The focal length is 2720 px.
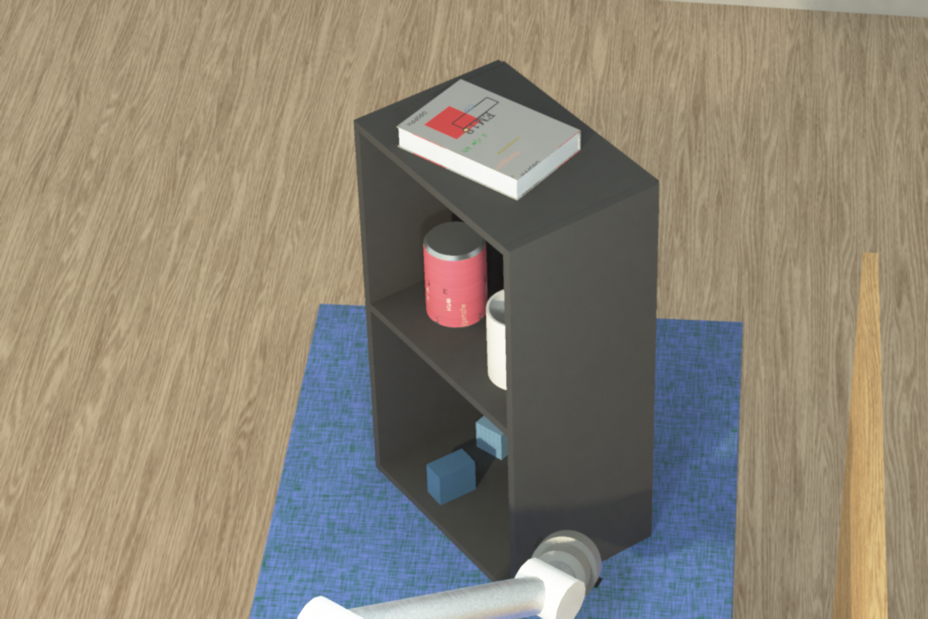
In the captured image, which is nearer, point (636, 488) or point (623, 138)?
point (636, 488)

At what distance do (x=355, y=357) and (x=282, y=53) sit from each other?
2051 mm

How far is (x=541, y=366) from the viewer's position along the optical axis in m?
3.067

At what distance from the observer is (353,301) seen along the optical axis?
16.276ft

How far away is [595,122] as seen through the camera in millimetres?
5375

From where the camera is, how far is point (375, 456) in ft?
11.357

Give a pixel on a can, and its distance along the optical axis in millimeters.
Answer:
[455, 275], 3197 millimeters

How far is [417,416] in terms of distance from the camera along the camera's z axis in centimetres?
345.5

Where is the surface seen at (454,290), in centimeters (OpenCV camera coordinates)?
(-1.2, -2.3, 321.2)

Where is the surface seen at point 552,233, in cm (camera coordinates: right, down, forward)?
(9.7, -8.3, 296.0)

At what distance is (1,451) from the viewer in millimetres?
4672

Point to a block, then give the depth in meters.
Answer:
(451, 476), 3.383 meters

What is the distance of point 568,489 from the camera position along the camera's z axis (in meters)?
3.216

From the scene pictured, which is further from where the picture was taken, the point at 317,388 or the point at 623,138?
the point at 623,138

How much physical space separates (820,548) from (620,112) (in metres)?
1.269

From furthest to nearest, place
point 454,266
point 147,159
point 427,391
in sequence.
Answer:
point 147,159
point 427,391
point 454,266

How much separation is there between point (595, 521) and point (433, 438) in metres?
0.305

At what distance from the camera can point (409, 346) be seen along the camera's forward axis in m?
3.245

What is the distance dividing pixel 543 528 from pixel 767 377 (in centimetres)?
160.5
